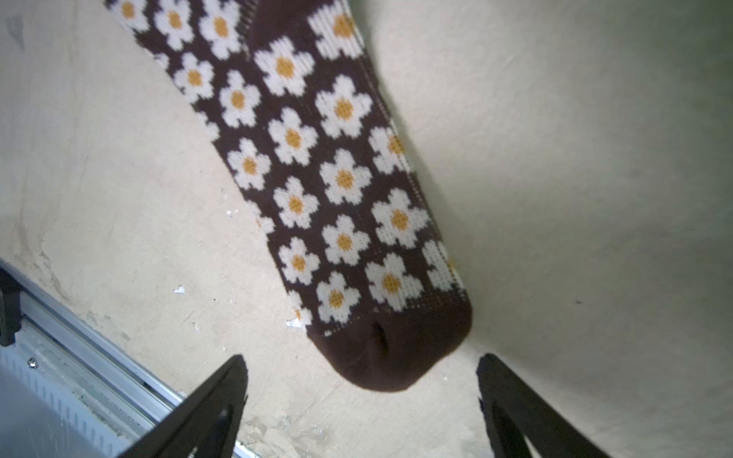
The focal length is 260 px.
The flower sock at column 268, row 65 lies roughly 11.8 centimetres from the fingertips.
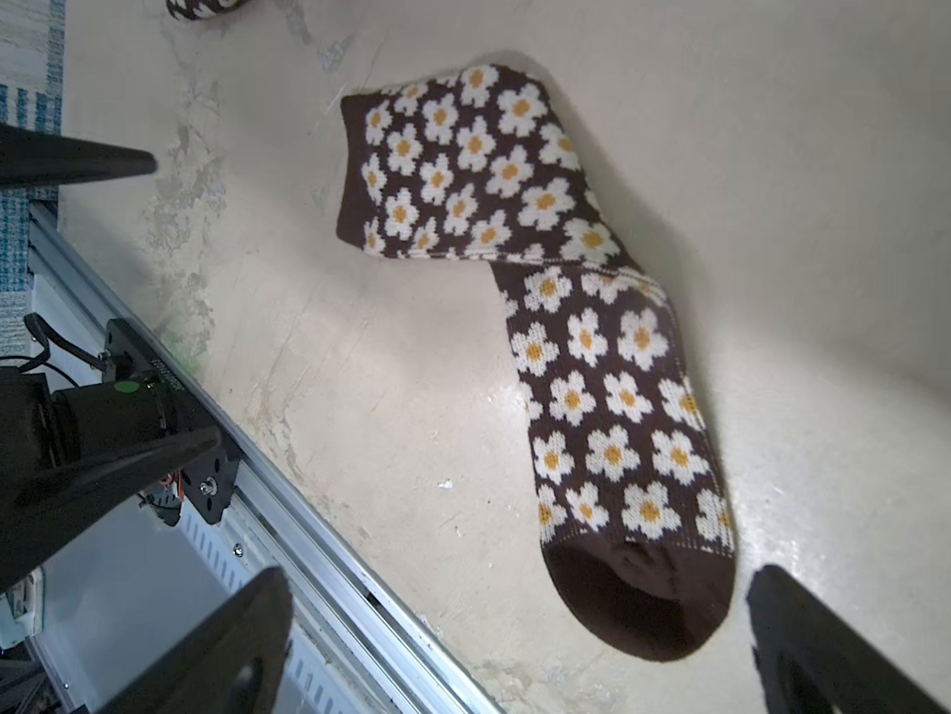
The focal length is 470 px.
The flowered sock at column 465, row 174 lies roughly 16.6 centimetres from the fingertips.
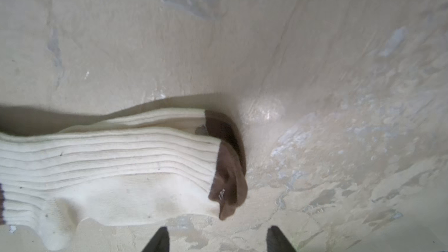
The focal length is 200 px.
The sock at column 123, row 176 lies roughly 8.3 centimetres from the fingertips.
